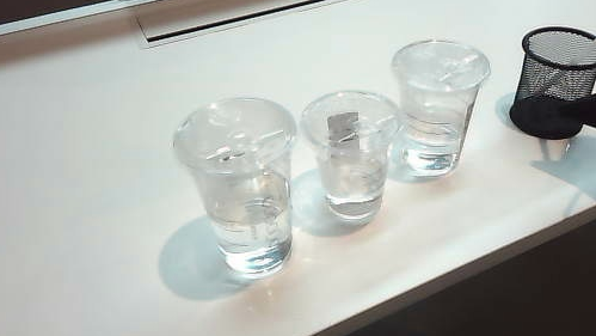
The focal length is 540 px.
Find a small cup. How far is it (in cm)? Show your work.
Position in the image: (350, 128)
Edge pixels: (329, 209), (358, 91)
Size in pixels = √((358 - 329)² + (209 - 91)²) = 122 px
Actual size ≈ 11.8 cm
Distance from the camera = focal length × actual size / size in pixels = 540 × 11.8 / 122 = 52.2 cm
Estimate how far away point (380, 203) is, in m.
0.546
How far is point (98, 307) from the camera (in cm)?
47.7
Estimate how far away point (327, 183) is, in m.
0.509
